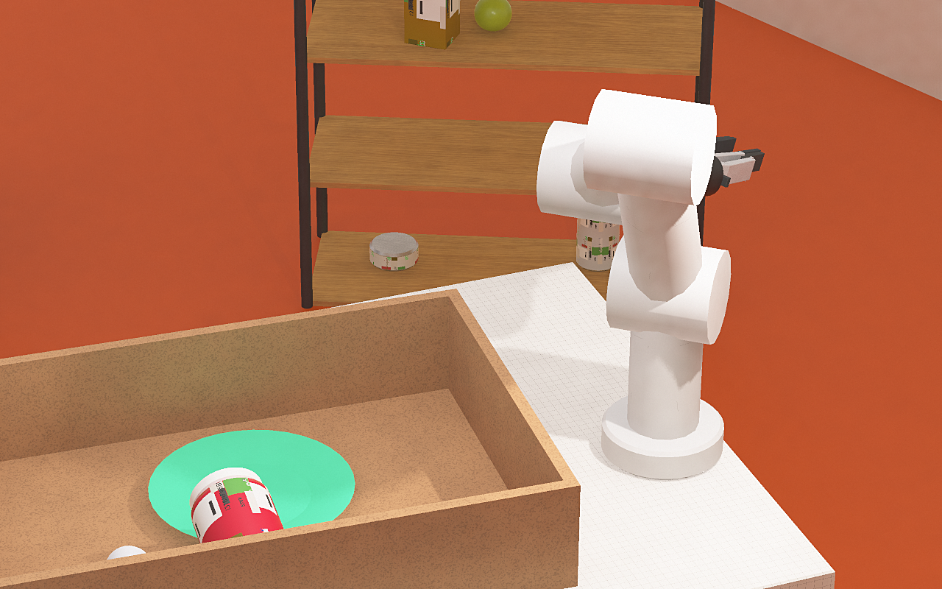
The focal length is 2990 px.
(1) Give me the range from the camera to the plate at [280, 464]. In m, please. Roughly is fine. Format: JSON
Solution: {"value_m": 3.1}
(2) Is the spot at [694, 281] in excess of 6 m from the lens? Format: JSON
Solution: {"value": false}
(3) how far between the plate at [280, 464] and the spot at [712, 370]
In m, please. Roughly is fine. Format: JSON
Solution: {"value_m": 1.9}
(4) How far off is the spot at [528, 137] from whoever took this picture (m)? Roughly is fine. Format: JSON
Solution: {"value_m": 5.1}
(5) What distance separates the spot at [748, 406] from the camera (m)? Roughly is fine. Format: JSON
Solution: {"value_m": 4.8}
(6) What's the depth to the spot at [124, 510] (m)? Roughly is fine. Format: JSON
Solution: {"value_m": 3.1}
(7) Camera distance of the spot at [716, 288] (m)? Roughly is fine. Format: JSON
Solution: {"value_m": 3.0}
